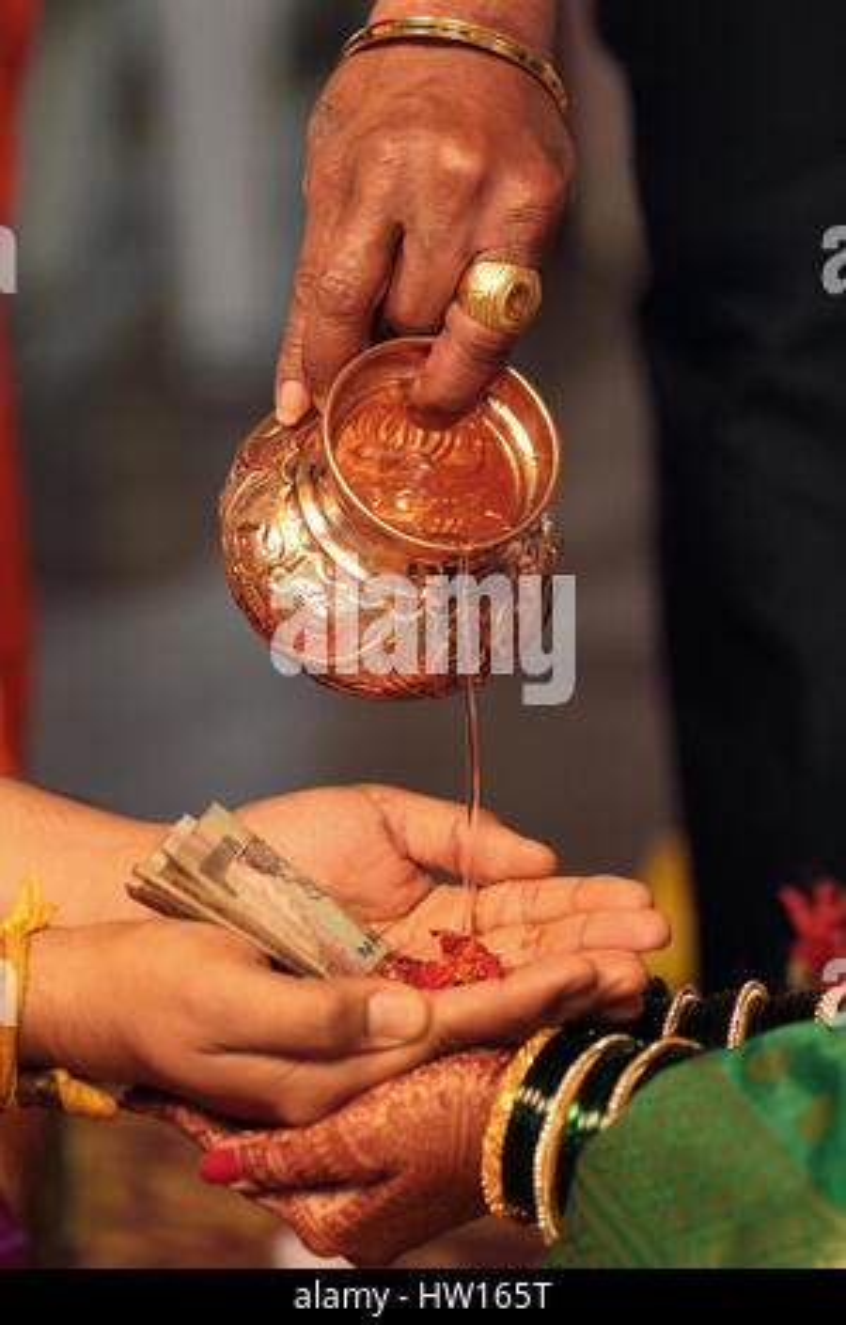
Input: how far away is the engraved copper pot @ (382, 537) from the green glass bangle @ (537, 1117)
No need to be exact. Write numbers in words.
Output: One hundred sixty-eight millimetres.
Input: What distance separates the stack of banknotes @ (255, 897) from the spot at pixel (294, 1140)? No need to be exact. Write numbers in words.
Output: Seventy-three millimetres.
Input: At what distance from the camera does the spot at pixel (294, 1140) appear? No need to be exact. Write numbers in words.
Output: Six hundred eighty-nine millimetres.
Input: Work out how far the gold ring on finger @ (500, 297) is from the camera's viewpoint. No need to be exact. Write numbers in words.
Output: Seven hundred thirty-two millimetres.
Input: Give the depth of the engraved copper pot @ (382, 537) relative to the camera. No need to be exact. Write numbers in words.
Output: Seven hundred seventeen millimetres.
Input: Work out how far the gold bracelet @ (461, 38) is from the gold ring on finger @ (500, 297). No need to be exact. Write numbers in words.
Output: Ninety-nine millimetres.
